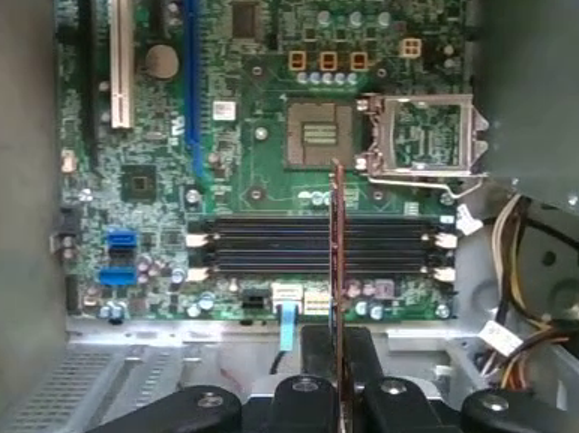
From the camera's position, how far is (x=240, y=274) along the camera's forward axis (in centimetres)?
37.3

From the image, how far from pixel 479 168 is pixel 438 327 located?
113mm

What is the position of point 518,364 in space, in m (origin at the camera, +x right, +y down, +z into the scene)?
(0.138, 0.089, 0.360)

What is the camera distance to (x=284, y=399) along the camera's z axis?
0.375 ft

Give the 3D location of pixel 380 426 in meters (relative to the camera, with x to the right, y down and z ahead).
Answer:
(0.016, 0.036, 0.105)

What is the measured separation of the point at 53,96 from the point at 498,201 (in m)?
0.28

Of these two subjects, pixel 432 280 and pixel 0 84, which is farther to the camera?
pixel 432 280

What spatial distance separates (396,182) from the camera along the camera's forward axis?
1.195 feet

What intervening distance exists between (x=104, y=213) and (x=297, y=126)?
0.13 metres

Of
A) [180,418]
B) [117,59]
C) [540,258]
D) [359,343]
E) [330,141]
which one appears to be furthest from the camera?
[540,258]

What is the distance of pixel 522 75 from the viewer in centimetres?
28.7

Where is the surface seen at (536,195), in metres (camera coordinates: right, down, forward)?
(0.114, -0.010, 0.273)

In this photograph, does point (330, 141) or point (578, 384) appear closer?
point (578, 384)

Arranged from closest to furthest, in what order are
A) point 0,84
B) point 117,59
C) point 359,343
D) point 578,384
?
point 359,343
point 0,84
point 578,384
point 117,59

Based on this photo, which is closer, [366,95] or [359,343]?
[359,343]

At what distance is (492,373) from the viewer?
14.12 inches

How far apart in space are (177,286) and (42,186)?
0.332 feet

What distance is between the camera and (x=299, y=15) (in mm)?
348

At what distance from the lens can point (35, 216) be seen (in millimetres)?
335

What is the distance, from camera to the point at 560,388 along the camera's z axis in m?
0.33

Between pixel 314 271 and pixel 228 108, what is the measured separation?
113 mm

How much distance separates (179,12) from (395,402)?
29.1cm

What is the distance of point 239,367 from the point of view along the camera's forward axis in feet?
1.33
